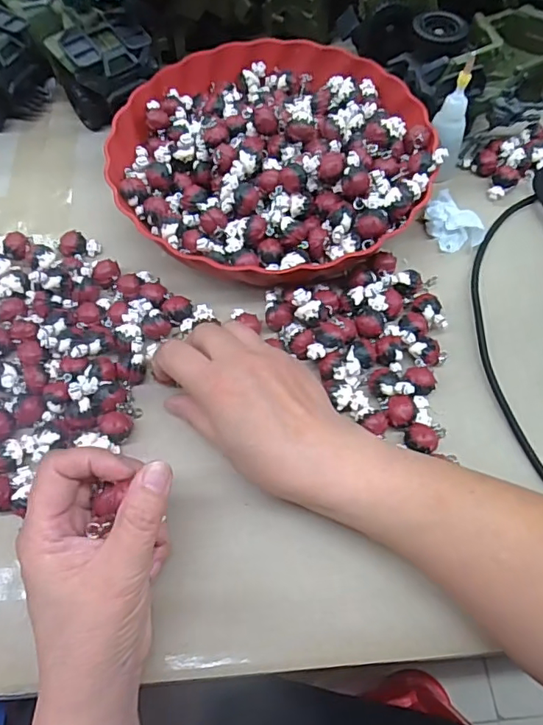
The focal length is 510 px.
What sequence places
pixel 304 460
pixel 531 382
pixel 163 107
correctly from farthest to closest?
pixel 163 107 → pixel 531 382 → pixel 304 460

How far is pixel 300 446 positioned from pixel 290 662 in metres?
0.117

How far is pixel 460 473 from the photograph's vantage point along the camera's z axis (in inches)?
10.45

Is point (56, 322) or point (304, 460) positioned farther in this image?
point (56, 322)

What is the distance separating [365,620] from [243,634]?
0.067 meters

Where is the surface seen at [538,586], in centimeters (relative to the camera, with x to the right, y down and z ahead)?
(12.2, 10.2, 23.4)

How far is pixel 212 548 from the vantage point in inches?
11.87

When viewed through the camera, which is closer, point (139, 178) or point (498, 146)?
point (139, 178)

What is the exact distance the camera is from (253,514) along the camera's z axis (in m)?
0.307

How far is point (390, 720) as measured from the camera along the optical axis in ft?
1.137

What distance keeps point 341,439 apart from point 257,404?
0.048 m

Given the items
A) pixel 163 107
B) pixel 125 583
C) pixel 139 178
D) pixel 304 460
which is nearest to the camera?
pixel 125 583

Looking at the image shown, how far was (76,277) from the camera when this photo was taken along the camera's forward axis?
0.368 m

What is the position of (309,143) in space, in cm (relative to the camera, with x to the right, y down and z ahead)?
(2.8, -16.3, 38.0)

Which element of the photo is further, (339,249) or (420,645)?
(339,249)

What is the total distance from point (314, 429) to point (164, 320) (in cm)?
13.9

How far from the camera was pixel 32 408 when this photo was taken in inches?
12.72

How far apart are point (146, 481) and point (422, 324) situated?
0.210 meters

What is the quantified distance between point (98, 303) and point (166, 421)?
0.106m

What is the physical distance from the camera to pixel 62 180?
444 millimetres

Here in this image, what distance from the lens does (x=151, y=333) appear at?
0.354 meters

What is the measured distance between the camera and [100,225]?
419 mm

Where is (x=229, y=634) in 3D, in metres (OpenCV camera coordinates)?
(-0.023, 0.149, 0.281)
